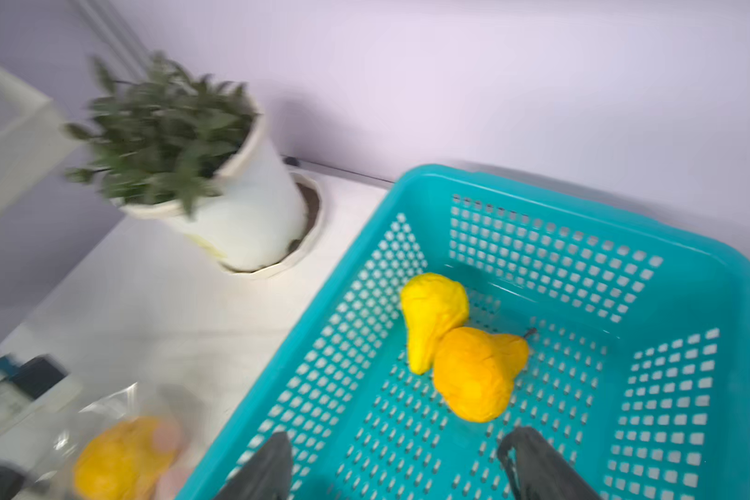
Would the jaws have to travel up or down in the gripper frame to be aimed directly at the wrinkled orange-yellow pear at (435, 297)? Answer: down
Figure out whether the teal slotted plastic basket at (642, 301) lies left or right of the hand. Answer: right
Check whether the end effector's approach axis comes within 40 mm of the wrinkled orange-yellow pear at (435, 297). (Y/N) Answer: N.
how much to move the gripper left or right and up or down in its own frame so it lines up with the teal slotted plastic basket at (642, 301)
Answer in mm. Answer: 193 to the right, then 46 down
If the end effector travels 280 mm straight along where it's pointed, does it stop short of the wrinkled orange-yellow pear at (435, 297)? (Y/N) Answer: N.
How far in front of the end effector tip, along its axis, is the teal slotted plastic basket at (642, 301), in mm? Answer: 153
